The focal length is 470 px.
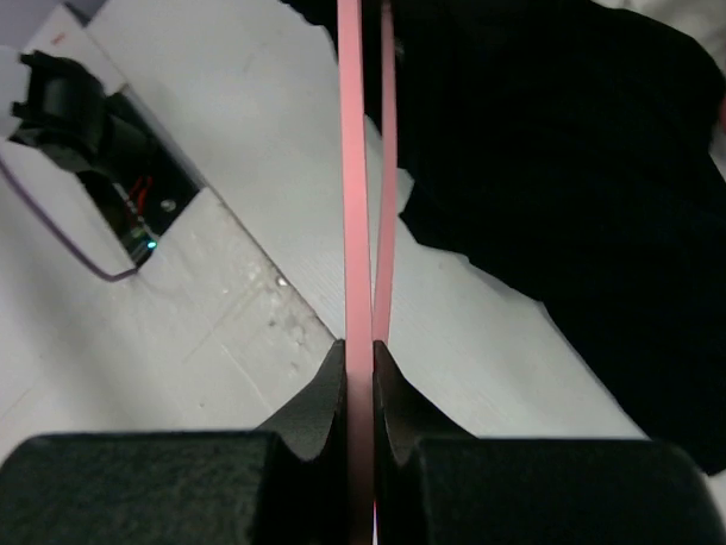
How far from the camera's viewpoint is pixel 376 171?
425 mm

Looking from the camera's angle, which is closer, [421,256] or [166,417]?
[421,256]

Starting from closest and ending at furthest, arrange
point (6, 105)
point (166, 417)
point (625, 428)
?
1. point (625, 428)
2. point (6, 105)
3. point (166, 417)

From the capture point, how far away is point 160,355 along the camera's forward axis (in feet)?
1.606

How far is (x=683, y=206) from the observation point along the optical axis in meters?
0.283

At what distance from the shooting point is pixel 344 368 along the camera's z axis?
0.118m

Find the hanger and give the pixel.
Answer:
[354, 167]

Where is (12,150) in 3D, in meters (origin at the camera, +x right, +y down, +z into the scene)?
(-0.472, -0.164, 0.629)

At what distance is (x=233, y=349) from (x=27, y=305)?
0.308 metres

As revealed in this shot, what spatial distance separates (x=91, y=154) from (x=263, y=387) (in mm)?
281

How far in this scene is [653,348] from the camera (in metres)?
0.333

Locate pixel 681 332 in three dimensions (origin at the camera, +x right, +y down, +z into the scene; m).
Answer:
(0.224, 0.042, 0.323)

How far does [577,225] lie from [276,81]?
355mm

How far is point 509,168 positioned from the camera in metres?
0.339

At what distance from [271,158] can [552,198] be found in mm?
291

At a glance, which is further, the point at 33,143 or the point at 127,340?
the point at 127,340

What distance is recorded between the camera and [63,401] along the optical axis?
0.525 metres

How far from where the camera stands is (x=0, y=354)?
57.3 centimetres
